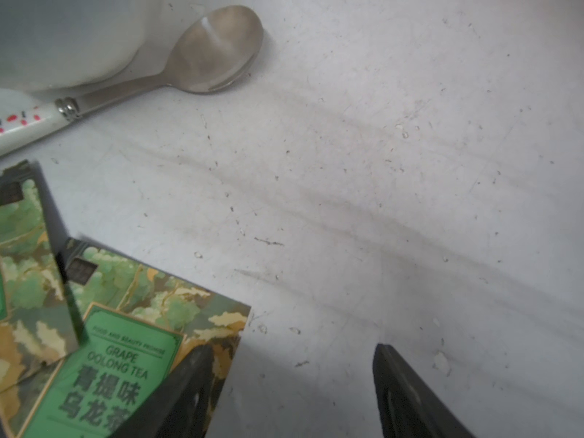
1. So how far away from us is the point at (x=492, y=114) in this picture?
~13.7 cm.
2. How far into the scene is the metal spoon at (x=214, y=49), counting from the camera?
~11.8 cm.
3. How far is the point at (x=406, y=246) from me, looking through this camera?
~11.6 cm.
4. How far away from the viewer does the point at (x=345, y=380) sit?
~10.1 cm.
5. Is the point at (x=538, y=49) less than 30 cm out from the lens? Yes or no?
Yes.
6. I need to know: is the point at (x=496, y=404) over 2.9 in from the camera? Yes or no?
Yes.
